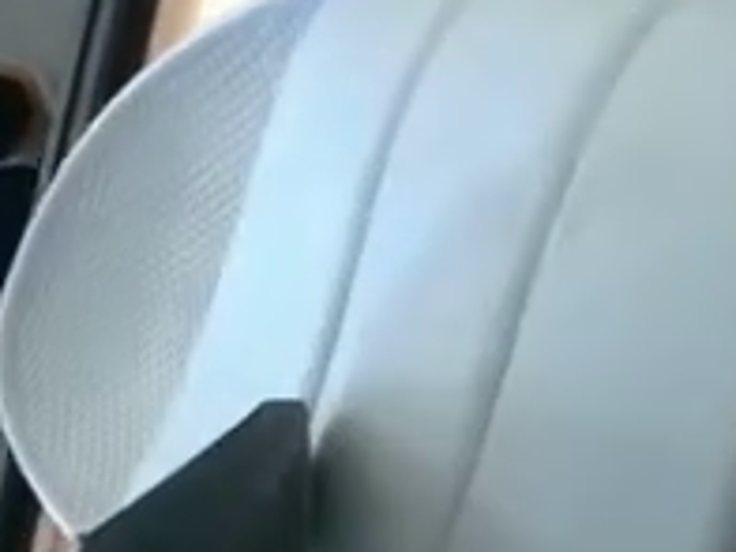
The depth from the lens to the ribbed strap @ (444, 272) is 3.8 inches.
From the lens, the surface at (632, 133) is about 3.4 inches away.
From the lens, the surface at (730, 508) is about 3.1 inches away.
